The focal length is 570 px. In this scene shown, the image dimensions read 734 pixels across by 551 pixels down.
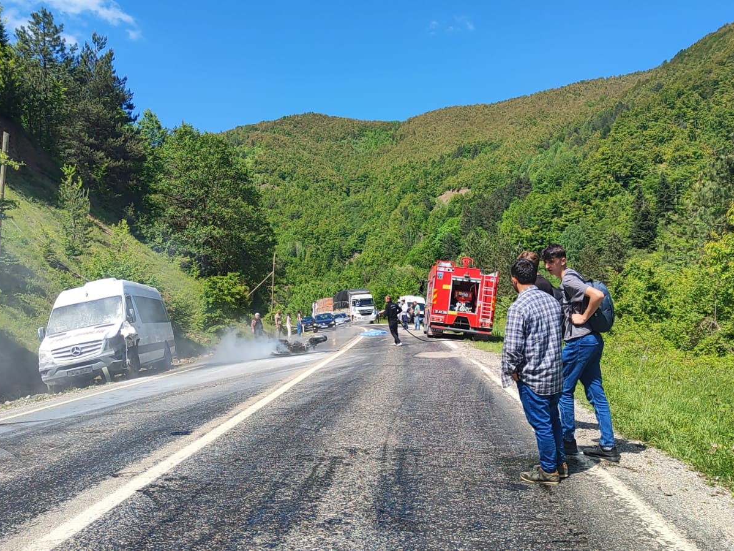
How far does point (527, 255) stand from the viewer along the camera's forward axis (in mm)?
5211

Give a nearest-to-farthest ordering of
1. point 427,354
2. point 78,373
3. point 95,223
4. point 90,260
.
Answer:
point 78,373
point 427,354
point 90,260
point 95,223

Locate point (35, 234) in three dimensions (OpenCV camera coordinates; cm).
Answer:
(-1786, -221, 3076)

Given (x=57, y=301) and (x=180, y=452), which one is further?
(x=57, y=301)

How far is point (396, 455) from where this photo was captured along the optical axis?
5.29m

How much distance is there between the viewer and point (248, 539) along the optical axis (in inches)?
132

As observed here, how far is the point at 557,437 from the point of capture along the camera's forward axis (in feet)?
15.2

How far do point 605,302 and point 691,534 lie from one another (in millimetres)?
2277

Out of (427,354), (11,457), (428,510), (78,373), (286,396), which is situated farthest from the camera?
(427,354)

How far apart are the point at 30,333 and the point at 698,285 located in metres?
25.6

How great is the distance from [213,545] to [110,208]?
54307 mm

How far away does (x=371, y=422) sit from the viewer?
6843 millimetres

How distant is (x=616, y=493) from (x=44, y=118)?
58.9m

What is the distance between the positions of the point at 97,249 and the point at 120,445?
32448mm

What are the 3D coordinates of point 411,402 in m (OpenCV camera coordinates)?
(0.65, 1.86, 8.26)

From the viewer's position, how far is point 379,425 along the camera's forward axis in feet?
21.9

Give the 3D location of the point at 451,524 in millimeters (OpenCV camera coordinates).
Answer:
(539, 1586, 3605)

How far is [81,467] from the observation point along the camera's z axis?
5.03 m

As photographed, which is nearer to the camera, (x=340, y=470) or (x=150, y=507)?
(x=150, y=507)

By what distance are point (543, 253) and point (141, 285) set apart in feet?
46.2

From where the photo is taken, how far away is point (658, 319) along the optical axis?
88.1 feet

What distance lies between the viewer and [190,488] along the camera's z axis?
4.32 metres

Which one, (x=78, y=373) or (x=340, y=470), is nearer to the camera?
(x=340, y=470)
